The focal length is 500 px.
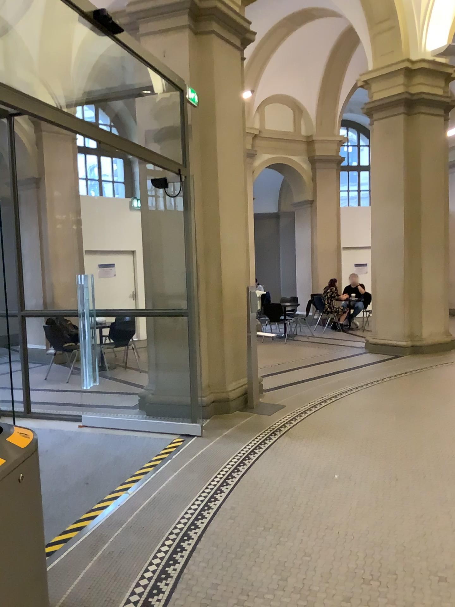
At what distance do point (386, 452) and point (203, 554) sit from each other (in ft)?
6.34

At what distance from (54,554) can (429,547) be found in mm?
2037

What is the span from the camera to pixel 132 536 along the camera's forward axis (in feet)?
9.66

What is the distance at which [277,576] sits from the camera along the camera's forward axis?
2.54 m

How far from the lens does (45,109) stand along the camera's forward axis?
111 inches

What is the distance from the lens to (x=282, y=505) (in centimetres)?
325

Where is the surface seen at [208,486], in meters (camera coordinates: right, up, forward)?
(-0.14, -1.30, 3.56)

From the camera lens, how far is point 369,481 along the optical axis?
3.55 meters

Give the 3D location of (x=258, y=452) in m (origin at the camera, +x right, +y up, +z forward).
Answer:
(0.25, -1.25, 4.16)

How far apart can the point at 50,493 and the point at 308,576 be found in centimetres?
193

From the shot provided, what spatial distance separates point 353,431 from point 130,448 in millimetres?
1994

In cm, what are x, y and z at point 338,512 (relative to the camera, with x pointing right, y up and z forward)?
(69, -131, 313)

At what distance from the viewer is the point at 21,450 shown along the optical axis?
164 cm

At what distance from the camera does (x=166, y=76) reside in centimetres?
447

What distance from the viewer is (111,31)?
3484mm

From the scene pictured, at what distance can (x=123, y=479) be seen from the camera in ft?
12.3
